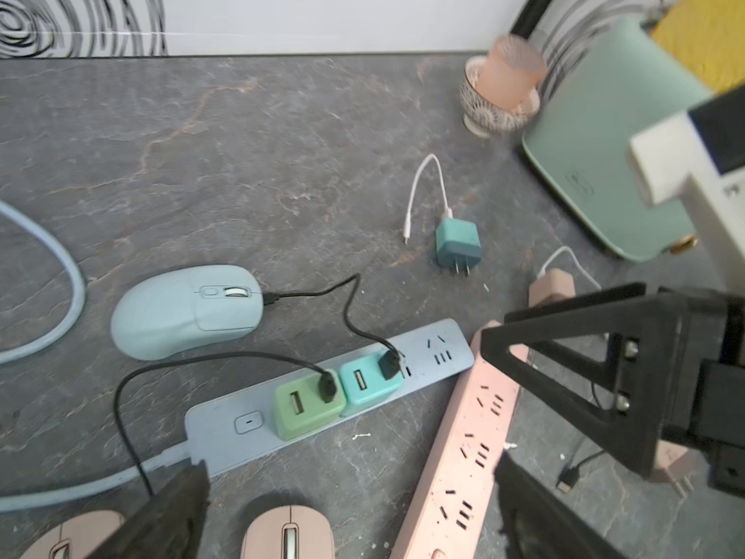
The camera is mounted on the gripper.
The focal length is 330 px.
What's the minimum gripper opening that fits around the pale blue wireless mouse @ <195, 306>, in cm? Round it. approx. 6 cm
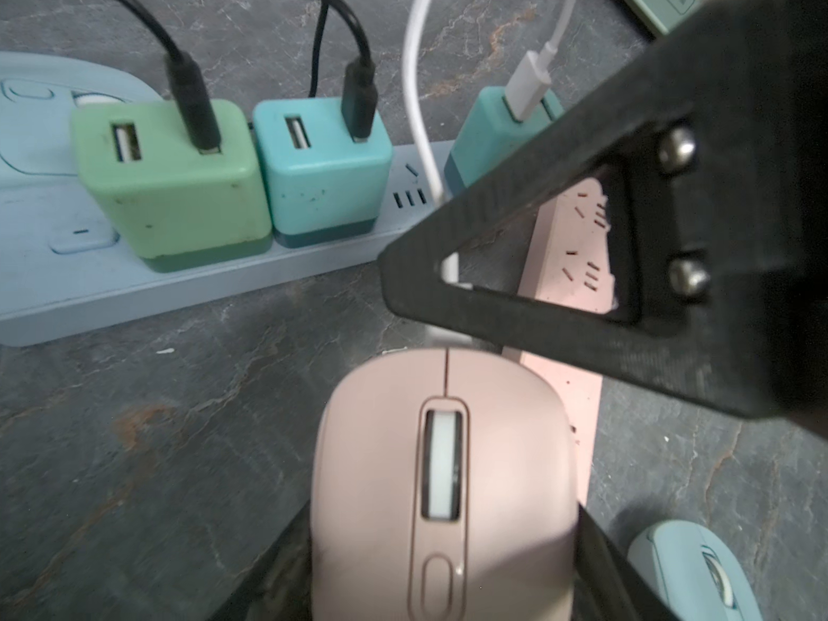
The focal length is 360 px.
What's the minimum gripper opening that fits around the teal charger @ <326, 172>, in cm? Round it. approx. 4 cm
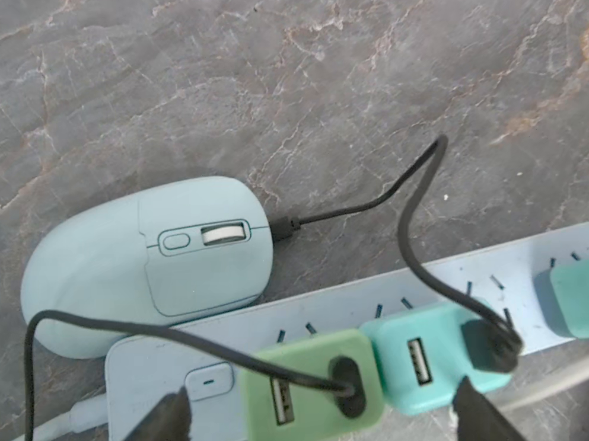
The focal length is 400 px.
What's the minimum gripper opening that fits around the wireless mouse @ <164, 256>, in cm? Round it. approx. 5 cm
